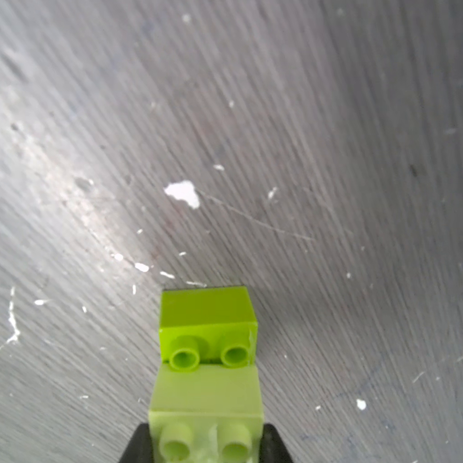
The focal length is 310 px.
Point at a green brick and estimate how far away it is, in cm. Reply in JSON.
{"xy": [207, 317], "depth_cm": 9.6}
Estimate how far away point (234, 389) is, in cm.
8.9
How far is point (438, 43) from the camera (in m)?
0.08
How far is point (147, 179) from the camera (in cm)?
8.9
